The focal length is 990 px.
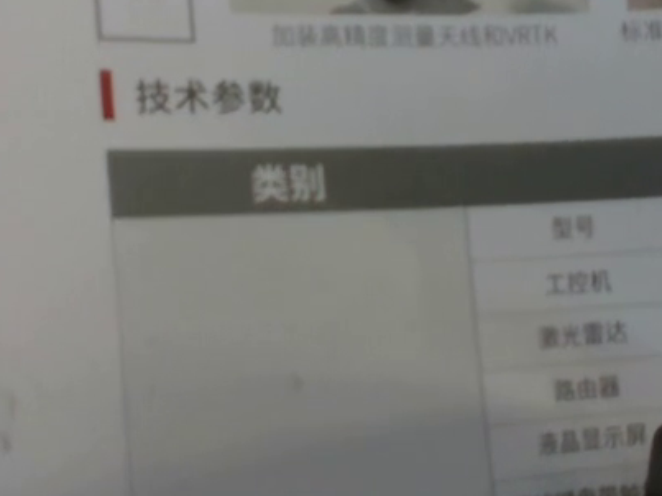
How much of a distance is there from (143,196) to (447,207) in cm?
4.1

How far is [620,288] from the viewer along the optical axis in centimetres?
13.8

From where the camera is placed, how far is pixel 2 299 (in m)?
0.119

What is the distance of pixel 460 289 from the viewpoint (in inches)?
5.19

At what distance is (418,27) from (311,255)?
0.117ft

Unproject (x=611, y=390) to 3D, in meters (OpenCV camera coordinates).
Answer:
(0.039, 0.020, 0.137)

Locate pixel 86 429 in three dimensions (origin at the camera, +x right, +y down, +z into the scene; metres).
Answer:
(-0.029, 0.022, 0.120)

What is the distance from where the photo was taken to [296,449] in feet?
0.407

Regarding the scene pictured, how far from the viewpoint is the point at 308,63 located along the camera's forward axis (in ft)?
0.435

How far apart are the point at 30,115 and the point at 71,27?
0.012 meters

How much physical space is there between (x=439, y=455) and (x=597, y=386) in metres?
0.025

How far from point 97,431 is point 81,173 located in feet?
0.104

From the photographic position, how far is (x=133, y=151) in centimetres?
12.5

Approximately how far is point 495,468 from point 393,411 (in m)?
0.016

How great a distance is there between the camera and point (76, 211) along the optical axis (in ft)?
0.401

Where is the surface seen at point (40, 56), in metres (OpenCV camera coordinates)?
(-0.036, -0.024, 0.123)

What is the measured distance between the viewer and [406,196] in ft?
0.438

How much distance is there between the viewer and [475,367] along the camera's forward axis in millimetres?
133
